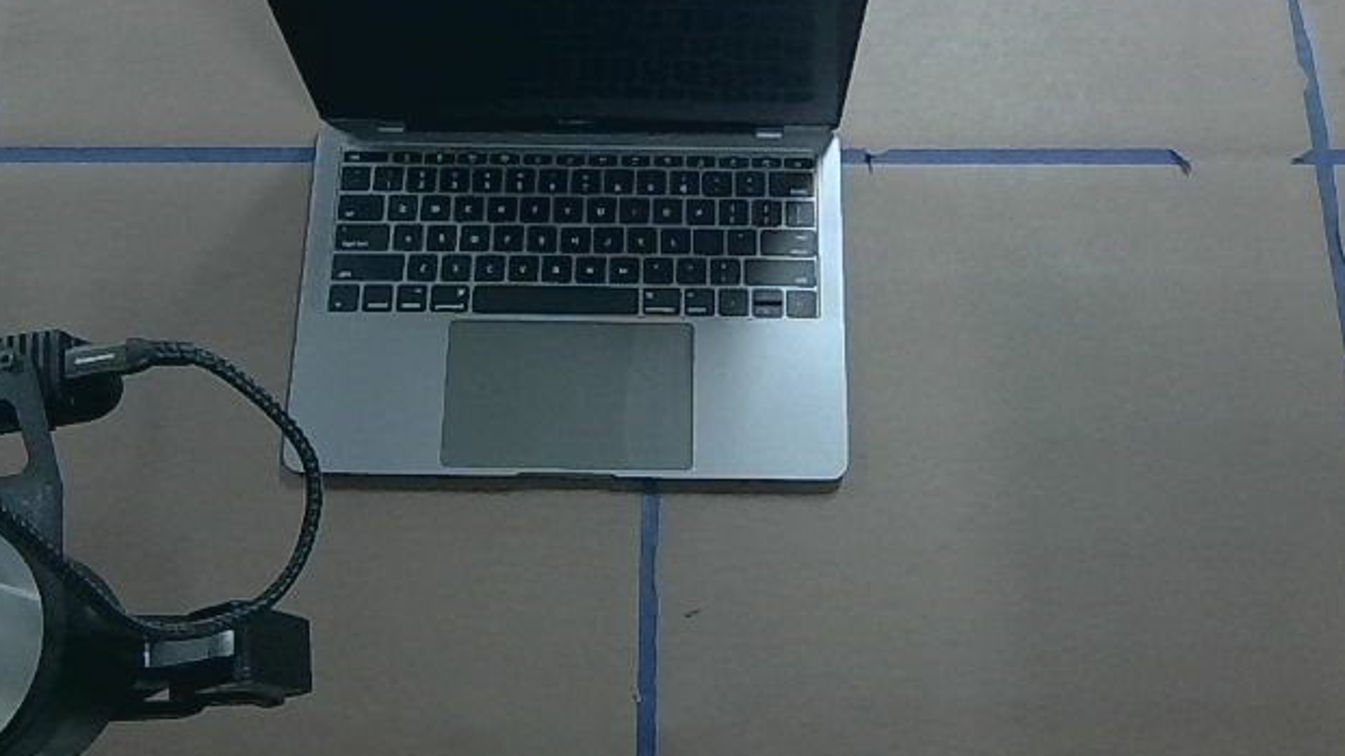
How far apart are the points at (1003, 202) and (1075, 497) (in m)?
0.180
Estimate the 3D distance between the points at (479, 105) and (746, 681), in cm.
36.8
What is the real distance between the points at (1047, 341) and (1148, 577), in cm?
14.1
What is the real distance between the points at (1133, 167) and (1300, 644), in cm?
28.6
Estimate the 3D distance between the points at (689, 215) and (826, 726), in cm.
29.4
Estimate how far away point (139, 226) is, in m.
0.883
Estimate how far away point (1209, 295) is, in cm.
87.1
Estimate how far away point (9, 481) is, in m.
0.456
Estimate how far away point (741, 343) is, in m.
0.849
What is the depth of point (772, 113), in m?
0.897
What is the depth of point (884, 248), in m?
0.879
